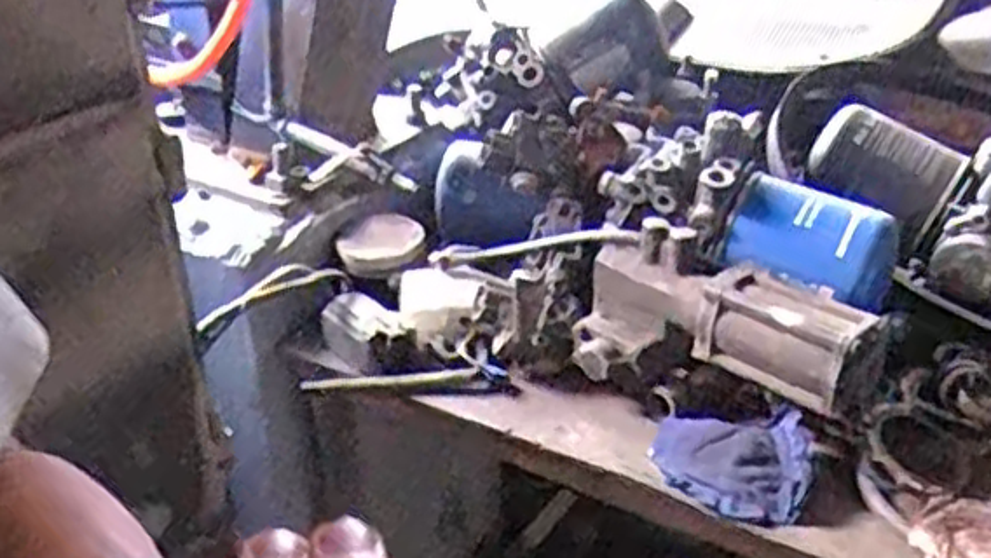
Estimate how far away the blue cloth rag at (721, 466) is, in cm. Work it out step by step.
Edges: (649, 456), (813, 456)
True span ≈ 15.3 cm
Span in the image = 813 − 649 = 164 px
Focal length ≈ 1030 px
Depth = focal length × true span ÷ span in the image = 1030 × 15.3 ÷ 164 = 96.1 cm
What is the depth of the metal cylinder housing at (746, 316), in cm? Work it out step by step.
Edges: (593, 295), (882, 341)
True span ≈ 28.9 cm
Span in the image = √((882 − 593)² + (341 − 295)²) = 293 px
Depth = focal length × true span ÷ span in the image = 1030 × 28.9 ÷ 293 = 101.6 cm
